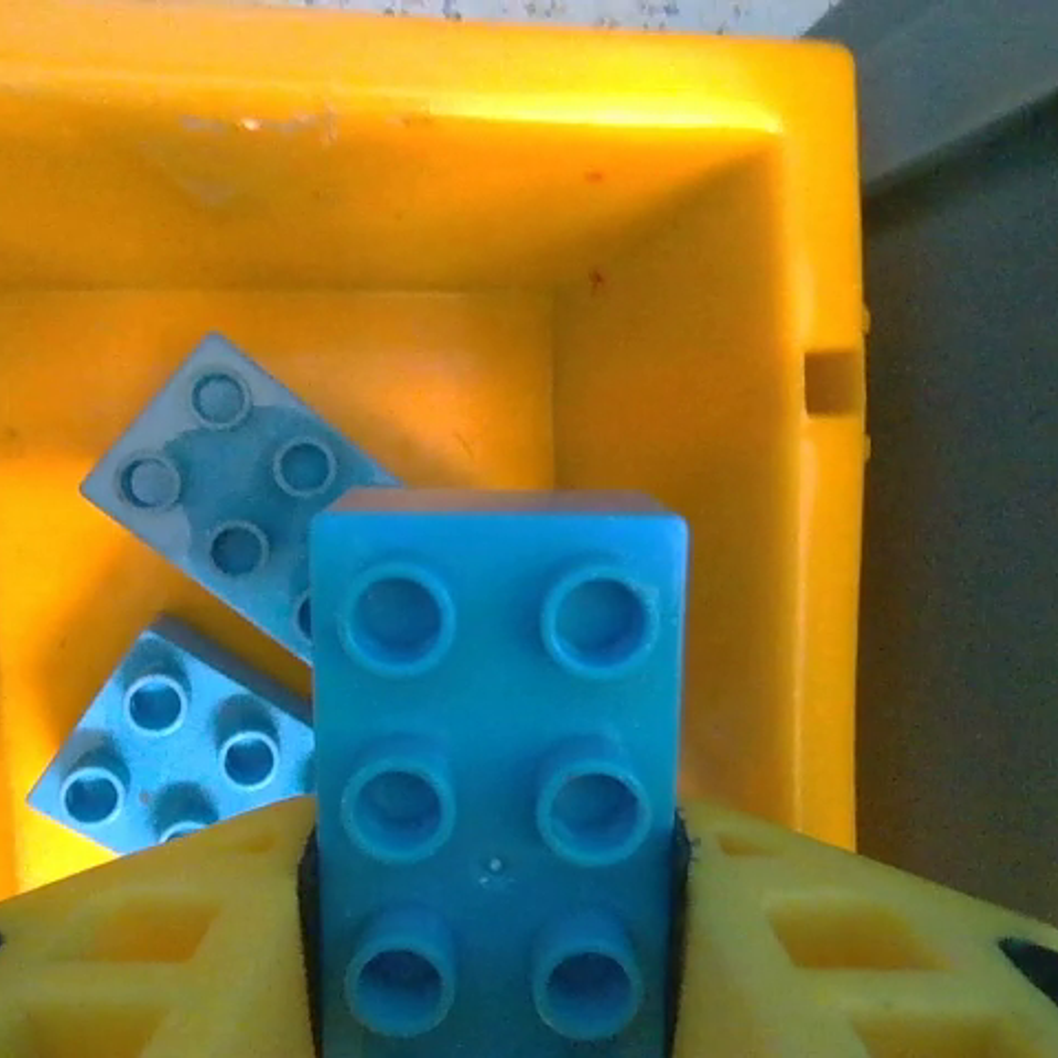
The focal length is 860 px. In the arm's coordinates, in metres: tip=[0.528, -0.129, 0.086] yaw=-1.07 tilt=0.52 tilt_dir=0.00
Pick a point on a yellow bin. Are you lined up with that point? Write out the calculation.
Yellow bin: at (704, 397)
Where the gripper would land: (494, 843)
Offset right in the picture ≈ 0.028 m
Offset up in the picture ≈ 0.050 m
Picture right, in the arm's axes = (cos(yaw), sin(yaw)) = (cos(-1.07), sin(-1.07)) = (0.480, -0.877)
Picture up, in the arm's axes = (-sin(yaw), cos(yaw)) = (0.877, 0.480)
Move = offset right × picture right + offset up × picture up = 0.028 × (0.480, -0.877) + 0.050 × (0.877, 0.480) = (0.057, -0.001) m
Goal = tip + move = (0.528, -0.129) + (0.057, -0.001) = (0.585, -0.130) m
Length of the move = √(0.057² + (-0.001)²) = 0.057 m
Lined up (within 0.02 m)? 0.057 ≥ 0.02, so no
